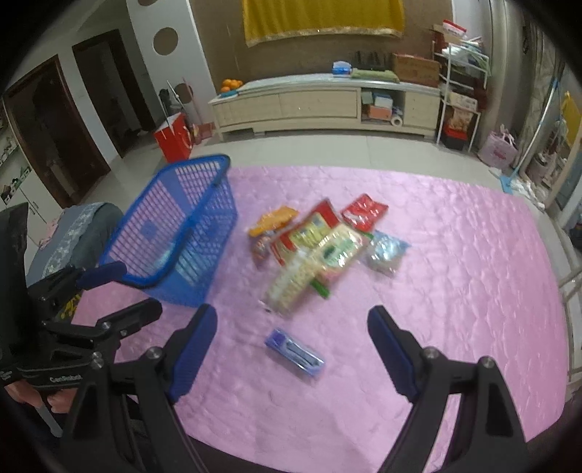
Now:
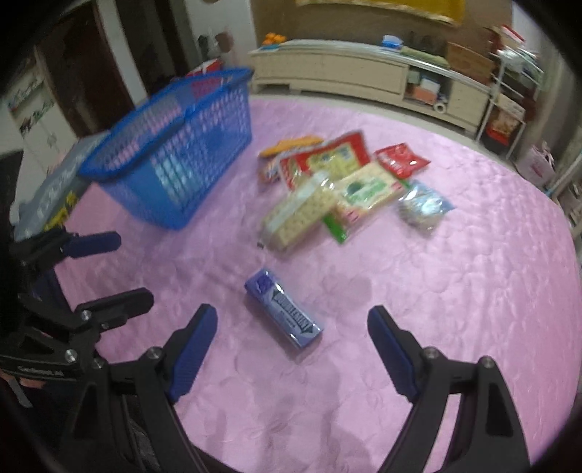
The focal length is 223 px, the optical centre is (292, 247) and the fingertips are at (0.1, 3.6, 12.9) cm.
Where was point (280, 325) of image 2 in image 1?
[296, 364]
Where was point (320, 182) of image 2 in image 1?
[303, 257]
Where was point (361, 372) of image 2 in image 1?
[358, 384]
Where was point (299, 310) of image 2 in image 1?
[307, 352]
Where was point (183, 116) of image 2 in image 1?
[187, 222]
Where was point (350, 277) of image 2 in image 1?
[337, 320]
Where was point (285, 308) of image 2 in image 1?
[297, 352]
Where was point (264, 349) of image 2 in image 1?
[288, 383]
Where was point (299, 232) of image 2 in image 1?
[295, 297]
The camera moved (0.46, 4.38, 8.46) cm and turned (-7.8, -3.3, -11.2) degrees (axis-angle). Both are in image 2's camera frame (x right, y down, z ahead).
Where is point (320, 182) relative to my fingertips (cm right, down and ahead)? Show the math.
Match in image 1: (303, 257)
Lens distortion: small
With the camera's turn undone = (303, 257) rotated by (7.8, 3.3, 11.2) degrees = (317, 230)
Parallax in y = 230 - 182 = 48 px
Pixels from centre = 230 - 247 = -17 px
Depth = (focal length * move down - pixels from centre * move ahead) / parallax = (223 * 4.38 - (-17) * 8.46) / 48 = (976.74 - (-143.82)) / 48 = 1120.56 / 48 = 23.3 cm
Right of the camera: about 3.0 cm
Down from the camera: about -7.0 cm
From the fingertips = (right, down, depth) - fingertips = (3.0, -7.0, 23.3) - (0.1, 3.6, 12.9) = (2.9, -10.6, 10.4) cm
Between the fingers? no
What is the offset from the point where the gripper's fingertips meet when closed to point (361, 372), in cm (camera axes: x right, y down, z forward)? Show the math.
Match in image 1: (358, 384)
Lens distortion: too large to triangulate
Estimated depth: about 16.3 cm
Right of the camera: about 6.0 cm
Down from the camera: about 10.7 cm
From the fingertips = (right, down, depth) - fingertips = (6.0, 10.7, 16.3) - (0.1, 3.6, 12.9) = (5.9, 7.1, 3.4) cm
Between the fingers? no
